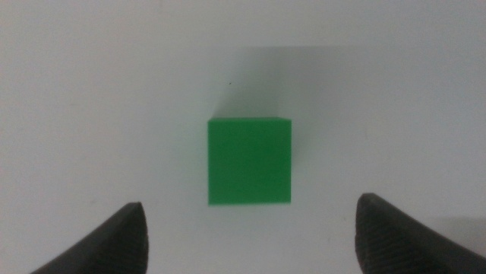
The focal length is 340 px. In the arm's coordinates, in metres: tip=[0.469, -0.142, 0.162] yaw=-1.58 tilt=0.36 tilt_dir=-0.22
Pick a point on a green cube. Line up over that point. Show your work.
Green cube: at (249, 161)
Going straight down, the gripper lands at: (242, 186)
Gap right in the picture ≈ 0.005 m
Gap up in the picture ≈ 0.014 m
Picture right, in the arm's axes = (cos(yaw), sin(yaw)) = (cos(-1.58), sin(-1.58)) = (-0.009, -1.000)
Picture up, in the arm's axes = (-sin(yaw), cos(yaw)) = (1.000, -0.009)
Move = gap right × picture right + gap up × picture up = 0.005 × (-0.009, -1.000) + 0.014 × (1.000, -0.009) = (0.014, -0.005) m
Target = tip + move = (0.469, -0.142) + (0.014, -0.005) = (0.483, -0.147) m
Distance to move = √(0.014² + (-0.005)²) = 0.015 m
Already lined up (within 0.02 m)? 0.015 < 0.02, so yes
